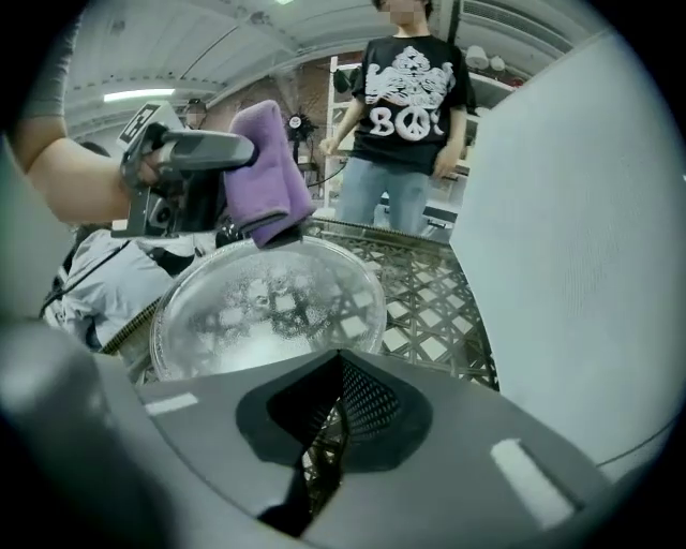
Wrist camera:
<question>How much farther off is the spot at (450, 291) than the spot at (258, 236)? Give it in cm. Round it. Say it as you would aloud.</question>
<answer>six centimetres</answer>
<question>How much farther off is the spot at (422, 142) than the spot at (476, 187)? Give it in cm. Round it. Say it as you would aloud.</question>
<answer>twenty-seven centimetres</answer>
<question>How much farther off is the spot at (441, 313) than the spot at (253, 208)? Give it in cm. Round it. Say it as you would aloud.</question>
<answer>four centimetres</answer>
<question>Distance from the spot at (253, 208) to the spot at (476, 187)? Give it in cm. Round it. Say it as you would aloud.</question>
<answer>thirty centimetres</answer>
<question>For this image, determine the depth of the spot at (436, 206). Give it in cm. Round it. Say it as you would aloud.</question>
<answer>one hundred twenty-eight centimetres</answer>
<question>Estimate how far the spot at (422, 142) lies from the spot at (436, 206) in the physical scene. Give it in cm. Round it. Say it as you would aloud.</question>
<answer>ninety-nine centimetres</answer>
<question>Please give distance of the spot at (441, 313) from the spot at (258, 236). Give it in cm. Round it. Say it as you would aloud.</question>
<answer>twenty-two centimetres</answer>
